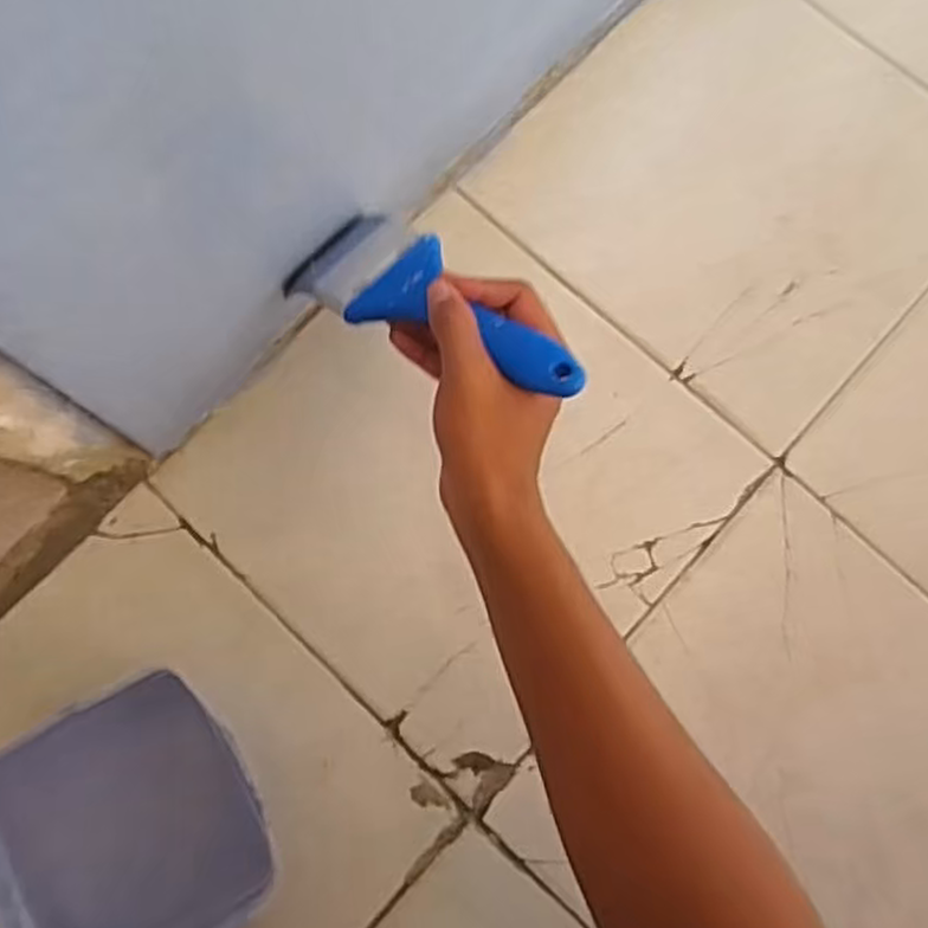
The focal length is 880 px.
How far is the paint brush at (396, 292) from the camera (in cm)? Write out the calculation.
Edges: (298, 264), (585, 380)
Real span across the view: about 17.4 cm
Apparent span = sqrt((585 - 298)^2 + (380 - 264)^2) = 310 px
Distance = focal length * real span / apparent span = 880 * 17.4 / 310 = 49.4 cm
